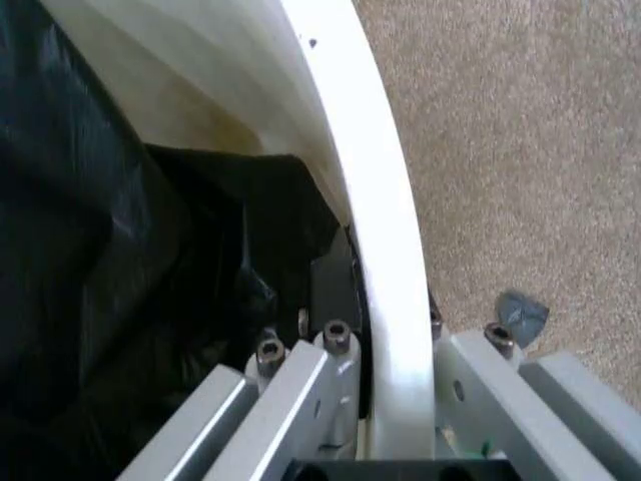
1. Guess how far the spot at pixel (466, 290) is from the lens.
Roughly 12.9 inches.
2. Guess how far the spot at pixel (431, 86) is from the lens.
Roughly 13.3 inches.
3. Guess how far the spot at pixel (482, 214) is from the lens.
Roughly 12.8 inches.
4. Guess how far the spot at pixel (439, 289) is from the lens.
Roughly 13.1 inches.
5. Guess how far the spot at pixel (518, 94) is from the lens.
Roughly 12.7 inches.
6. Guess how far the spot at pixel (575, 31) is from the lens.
Roughly 12.4 inches.
